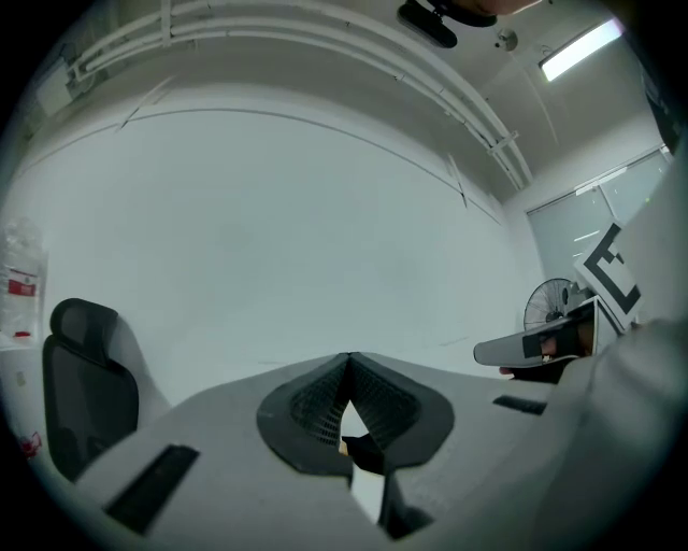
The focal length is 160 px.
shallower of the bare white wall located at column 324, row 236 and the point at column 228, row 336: The point at column 228, row 336.
